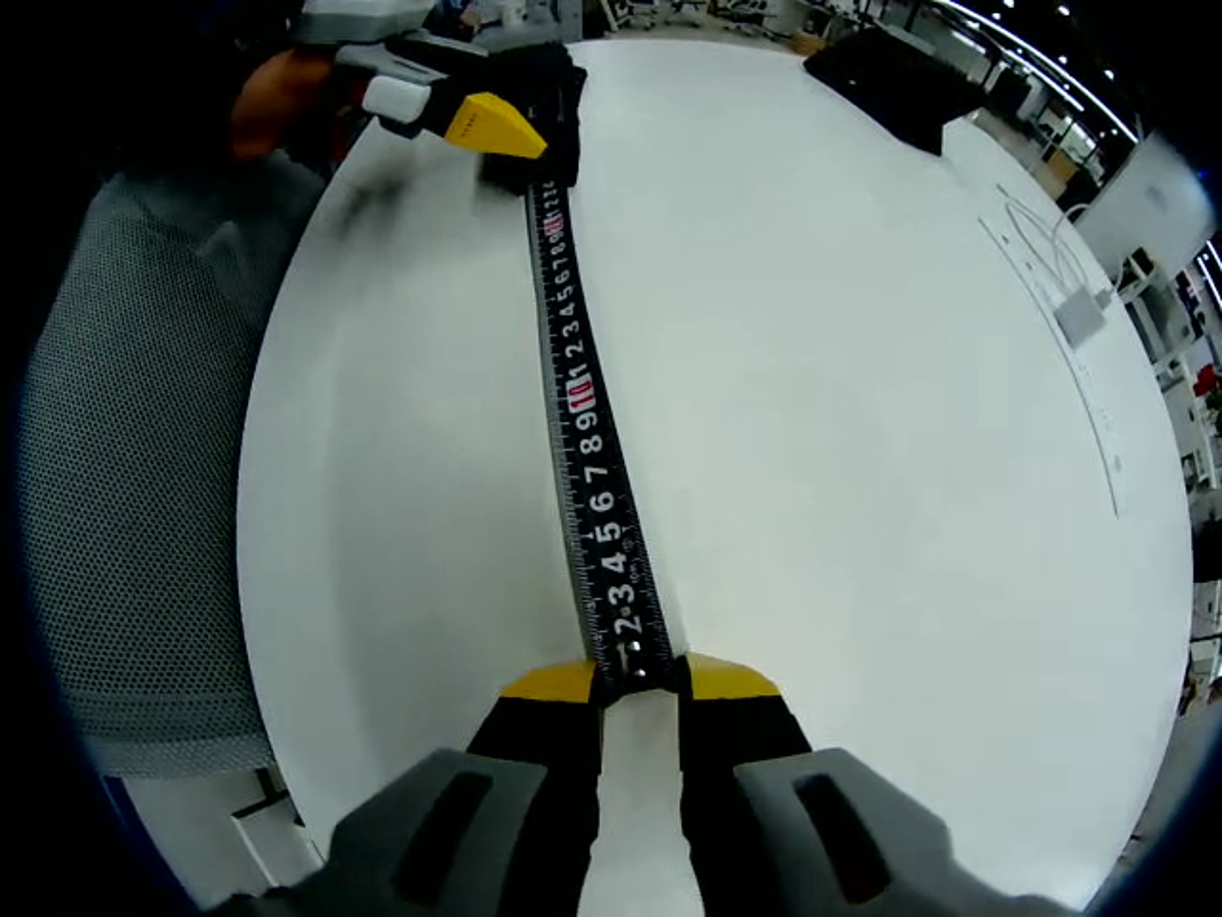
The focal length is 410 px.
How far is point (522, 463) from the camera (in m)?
0.14
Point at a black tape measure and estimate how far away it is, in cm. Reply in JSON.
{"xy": [604, 539], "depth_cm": 12.6}
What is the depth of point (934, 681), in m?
0.12
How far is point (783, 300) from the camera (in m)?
0.17
